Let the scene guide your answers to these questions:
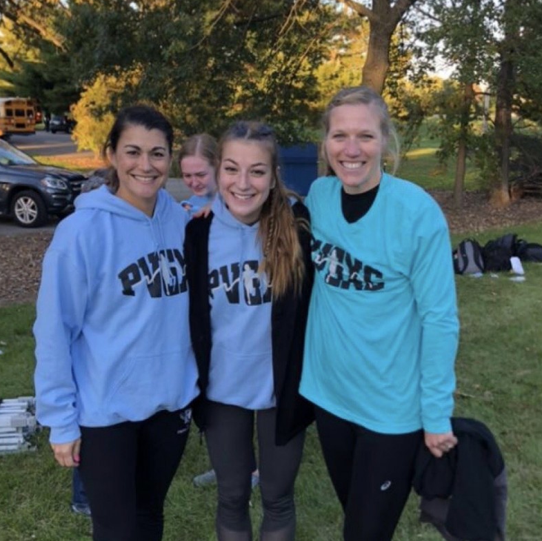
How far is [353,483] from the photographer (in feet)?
7.35

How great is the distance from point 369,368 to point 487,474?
0.53 meters

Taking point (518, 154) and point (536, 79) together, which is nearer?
point (536, 79)

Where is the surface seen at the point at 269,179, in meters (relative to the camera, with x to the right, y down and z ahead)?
(-0.01, -0.33, 2.37)

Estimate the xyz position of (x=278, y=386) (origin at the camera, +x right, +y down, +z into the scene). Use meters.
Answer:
(0.03, 0.41, 2.36)

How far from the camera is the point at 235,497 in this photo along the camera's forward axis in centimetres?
248

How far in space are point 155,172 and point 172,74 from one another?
32.2ft

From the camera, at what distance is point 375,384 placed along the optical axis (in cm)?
217

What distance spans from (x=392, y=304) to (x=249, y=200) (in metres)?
0.62

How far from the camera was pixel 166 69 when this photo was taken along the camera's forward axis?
11470 mm

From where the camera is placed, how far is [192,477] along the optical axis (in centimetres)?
372

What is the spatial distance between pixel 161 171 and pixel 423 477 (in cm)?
136

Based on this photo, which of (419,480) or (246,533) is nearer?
(419,480)

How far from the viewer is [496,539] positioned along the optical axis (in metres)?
2.34

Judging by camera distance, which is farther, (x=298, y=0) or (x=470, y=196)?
(x=470, y=196)

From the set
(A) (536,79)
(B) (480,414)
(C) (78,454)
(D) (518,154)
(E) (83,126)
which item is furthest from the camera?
(E) (83,126)

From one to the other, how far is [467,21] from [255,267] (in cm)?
984

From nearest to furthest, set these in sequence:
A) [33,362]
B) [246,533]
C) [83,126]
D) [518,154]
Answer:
[246,533], [33,362], [518,154], [83,126]

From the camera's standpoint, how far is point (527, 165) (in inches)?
645

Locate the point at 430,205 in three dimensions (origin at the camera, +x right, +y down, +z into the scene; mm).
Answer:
(505, -207, 2089)

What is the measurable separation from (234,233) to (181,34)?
9.56 metres

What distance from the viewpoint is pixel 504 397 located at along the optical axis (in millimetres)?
4782

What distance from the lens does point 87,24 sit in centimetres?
1174
